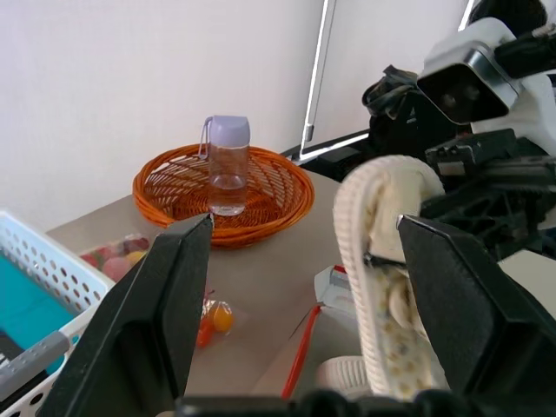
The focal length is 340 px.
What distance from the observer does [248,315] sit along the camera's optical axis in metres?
0.369

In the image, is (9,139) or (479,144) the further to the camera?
(9,139)

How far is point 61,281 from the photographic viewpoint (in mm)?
281

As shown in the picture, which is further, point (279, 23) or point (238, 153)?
point (279, 23)

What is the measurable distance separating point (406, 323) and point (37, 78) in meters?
0.531

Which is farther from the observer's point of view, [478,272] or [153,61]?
[153,61]

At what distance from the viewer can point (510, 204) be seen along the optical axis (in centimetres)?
15.2

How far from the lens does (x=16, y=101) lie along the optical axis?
0.436 metres

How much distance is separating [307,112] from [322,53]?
7.06 inches

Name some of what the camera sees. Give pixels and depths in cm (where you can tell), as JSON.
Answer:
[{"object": "woven orange basket", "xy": [261, 195], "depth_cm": 54.9}, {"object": "held shoe", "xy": [375, 309], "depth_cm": 14.1}, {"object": "clear bottle", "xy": [228, 165]}]

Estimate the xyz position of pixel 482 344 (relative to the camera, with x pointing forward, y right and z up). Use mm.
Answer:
(65, 39, -26)

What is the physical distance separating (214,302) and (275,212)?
0.198 metres

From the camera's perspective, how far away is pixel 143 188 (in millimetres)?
455

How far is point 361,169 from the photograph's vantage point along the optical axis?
14.5cm

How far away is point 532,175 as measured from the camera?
14.0cm

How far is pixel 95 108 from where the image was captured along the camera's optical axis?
0.524 metres

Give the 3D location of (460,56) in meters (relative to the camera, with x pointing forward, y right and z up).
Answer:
(0.151, 0.082, 0.068)

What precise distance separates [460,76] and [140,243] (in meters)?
0.384
